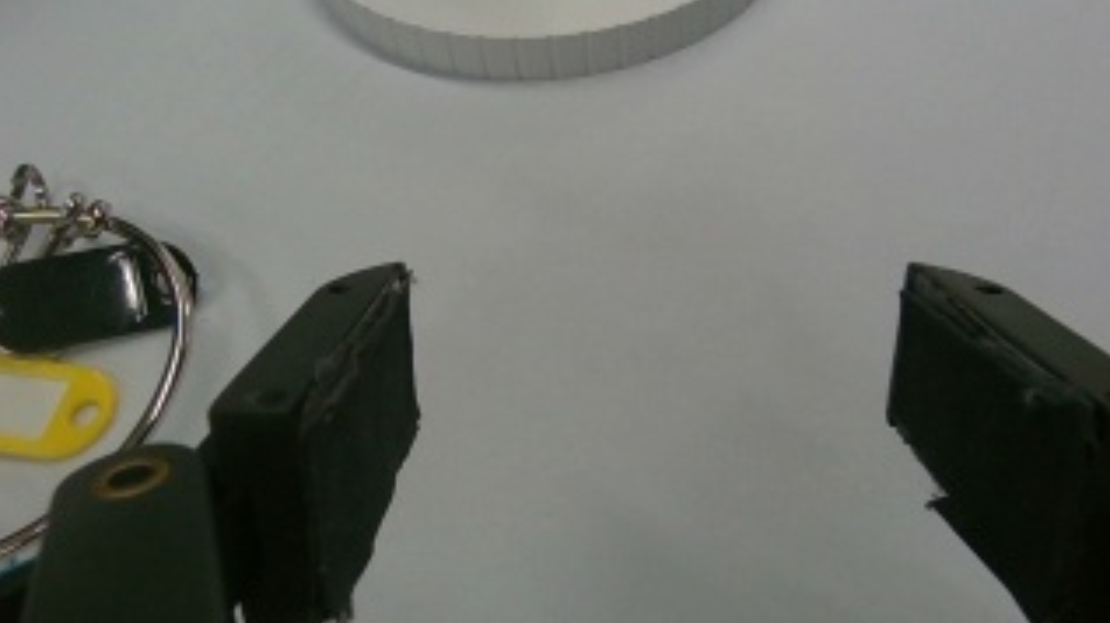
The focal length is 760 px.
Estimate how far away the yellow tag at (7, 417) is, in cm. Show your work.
Real span ≈ 2.3 cm
Edge pixels: (3, 454), (14, 357)
Span in pixels = √((14 - 3)² + (454 - 357)²) = 98 px
Distance = focal length · real span / span in pixels = 760 · 2.3 / 98 = 17.8 cm
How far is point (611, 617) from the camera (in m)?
0.145
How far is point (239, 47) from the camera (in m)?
0.247
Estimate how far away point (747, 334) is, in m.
0.178
